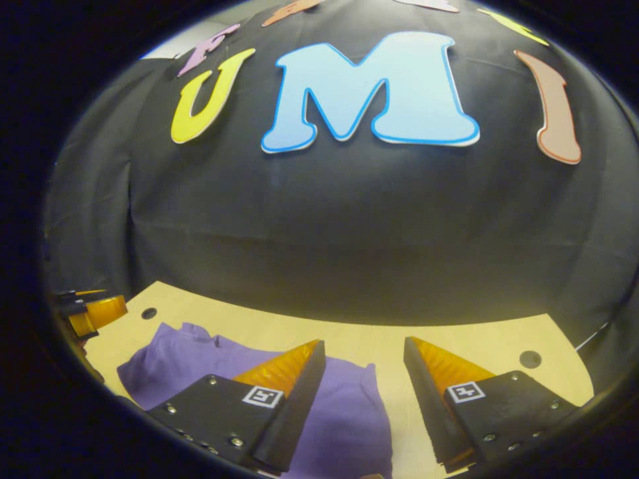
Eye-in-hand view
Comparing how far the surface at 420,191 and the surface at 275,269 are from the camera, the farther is the surface at 275,269.
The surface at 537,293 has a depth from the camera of 9.2 inches.
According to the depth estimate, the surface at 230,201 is 15.7 inches from the camera.
